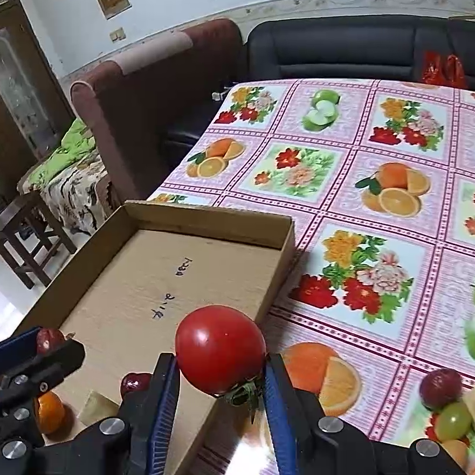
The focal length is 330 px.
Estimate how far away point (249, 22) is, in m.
1.430
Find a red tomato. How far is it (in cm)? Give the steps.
Pixel: (219, 343)
Endpoints: (179, 367), (257, 326)
Size in the image = sqrt((257 - 179)^2 + (367 - 326)^2) = 88 px
Actual size ≈ 3.1 cm
Depth = focal length * actual size / size in the image = 330 * 3.1 / 88 = 11.6 cm
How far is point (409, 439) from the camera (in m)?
0.164
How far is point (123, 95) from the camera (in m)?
1.138
